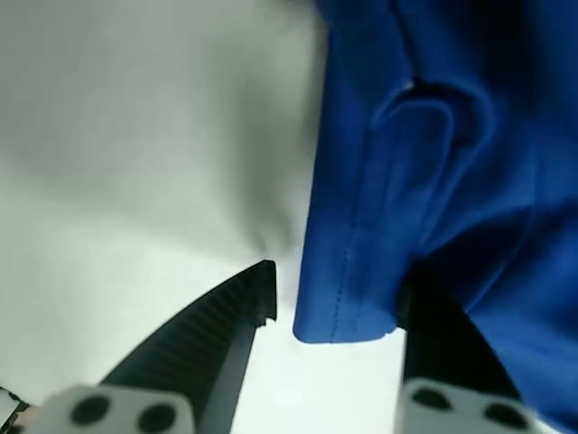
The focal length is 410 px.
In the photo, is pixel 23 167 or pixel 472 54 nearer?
pixel 472 54

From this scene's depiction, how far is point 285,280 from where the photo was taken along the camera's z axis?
0.12 meters

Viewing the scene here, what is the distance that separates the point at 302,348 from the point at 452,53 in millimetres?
98

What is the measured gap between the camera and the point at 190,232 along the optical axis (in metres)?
0.12

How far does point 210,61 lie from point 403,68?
43 mm

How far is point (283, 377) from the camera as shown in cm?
14.5

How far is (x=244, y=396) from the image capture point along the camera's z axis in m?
0.15

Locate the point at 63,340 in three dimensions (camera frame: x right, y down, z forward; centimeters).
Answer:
(-8.5, 4.5, 14.8)

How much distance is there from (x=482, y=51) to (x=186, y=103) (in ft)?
0.22

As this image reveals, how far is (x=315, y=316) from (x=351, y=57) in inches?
2.88

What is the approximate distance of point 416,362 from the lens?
86 millimetres

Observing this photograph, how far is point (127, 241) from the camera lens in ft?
0.40

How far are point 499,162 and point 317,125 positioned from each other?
45 millimetres

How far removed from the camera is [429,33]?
0.278 ft

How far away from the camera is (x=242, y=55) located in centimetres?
9.3

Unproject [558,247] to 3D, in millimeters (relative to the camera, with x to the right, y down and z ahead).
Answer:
(67, 8, 105)

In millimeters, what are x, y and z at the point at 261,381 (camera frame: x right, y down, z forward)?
(-13, 59, 147)

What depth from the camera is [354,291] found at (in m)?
0.12

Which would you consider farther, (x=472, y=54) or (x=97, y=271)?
(x=97, y=271)

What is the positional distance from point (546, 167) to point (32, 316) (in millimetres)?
166
